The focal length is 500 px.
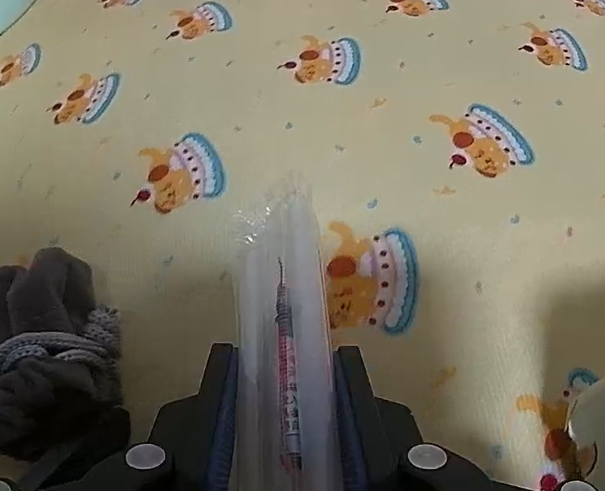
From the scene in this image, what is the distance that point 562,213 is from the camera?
159 millimetres

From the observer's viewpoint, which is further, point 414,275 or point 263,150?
point 263,150

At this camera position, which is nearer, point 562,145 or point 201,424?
point 201,424

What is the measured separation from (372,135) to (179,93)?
0.297ft

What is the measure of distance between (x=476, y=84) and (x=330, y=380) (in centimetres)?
15.5

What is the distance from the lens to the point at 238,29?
24.1 centimetres

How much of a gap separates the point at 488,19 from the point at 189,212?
0.604 ft

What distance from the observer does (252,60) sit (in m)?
0.223

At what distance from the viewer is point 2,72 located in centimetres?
25.0

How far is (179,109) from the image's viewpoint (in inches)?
8.13

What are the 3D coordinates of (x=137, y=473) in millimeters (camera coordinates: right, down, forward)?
(-26, 37, 73)

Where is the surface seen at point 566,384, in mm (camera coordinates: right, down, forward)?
(76, 40, 126)

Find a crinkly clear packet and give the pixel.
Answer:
(292, 409)

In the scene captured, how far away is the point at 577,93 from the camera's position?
19.5 centimetres

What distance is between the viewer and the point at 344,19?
0.238m

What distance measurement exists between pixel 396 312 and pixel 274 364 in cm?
5.1

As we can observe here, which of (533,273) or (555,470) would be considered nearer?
(555,470)

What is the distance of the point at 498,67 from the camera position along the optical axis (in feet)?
0.680
